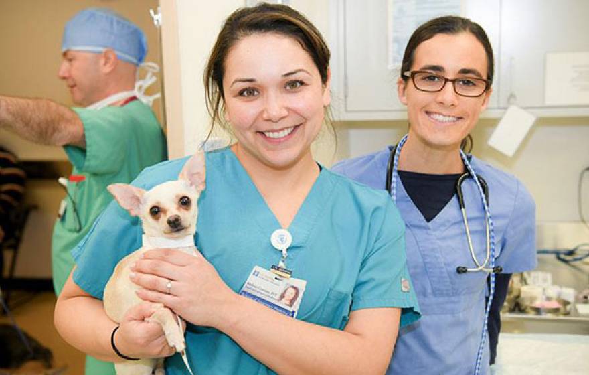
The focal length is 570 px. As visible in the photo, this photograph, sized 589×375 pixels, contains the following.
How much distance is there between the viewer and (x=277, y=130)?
1.02m

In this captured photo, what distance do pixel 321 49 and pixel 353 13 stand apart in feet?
4.63

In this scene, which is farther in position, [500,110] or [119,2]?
[119,2]

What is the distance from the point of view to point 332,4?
2.40 m

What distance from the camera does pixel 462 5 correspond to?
2309 millimetres

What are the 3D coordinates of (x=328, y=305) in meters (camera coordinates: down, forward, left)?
(0.21, 1.02, -0.06)

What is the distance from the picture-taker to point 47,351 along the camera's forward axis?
3520mm

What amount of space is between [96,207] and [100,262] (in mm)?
1036

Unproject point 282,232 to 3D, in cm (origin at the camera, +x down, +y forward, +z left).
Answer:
(8, 104, 2)

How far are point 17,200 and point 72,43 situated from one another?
2509 mm

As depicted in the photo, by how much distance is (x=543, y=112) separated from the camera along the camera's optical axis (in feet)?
7.68

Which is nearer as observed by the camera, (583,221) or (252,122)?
(252,122)

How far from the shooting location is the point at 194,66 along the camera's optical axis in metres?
1.56

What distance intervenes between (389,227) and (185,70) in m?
0.79

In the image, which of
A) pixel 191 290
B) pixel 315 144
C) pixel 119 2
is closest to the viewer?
pixel 191 290

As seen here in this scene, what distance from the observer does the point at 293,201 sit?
1108 mm

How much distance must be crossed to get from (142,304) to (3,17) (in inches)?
180

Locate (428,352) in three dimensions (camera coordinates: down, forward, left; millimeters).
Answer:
(413, 1422, -335)

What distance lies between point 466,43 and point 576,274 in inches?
62.1

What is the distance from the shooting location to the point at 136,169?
80.0 inches

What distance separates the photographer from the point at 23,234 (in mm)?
4840

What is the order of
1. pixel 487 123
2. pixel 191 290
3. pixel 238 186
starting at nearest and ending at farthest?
1. pixel 191 290
2. pixel 238 186
3. pixel 487 123

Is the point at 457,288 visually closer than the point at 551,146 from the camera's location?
Yes
